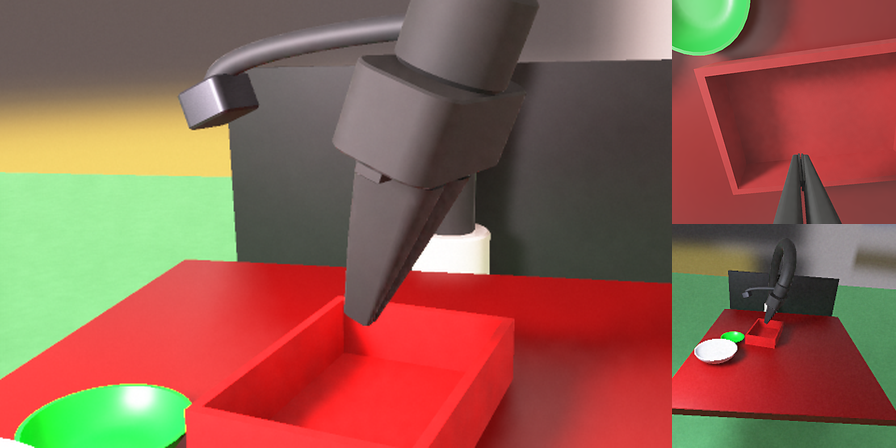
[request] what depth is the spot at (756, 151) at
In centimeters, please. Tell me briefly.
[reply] 22.9 cm or so.
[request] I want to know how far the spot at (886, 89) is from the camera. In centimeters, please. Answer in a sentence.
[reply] I'd say 19.5 cm.
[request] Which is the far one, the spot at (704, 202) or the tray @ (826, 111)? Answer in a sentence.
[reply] The spot at (704, 202) is deeper.
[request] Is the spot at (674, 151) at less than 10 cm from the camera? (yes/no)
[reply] no
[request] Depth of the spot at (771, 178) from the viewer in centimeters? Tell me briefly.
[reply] Looks like 20.5 cm.
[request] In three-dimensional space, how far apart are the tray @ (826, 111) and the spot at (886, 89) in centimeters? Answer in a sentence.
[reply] It comes to 6.9 cm.
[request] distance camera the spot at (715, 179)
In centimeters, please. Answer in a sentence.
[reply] I'd estimate 25.1 cm.
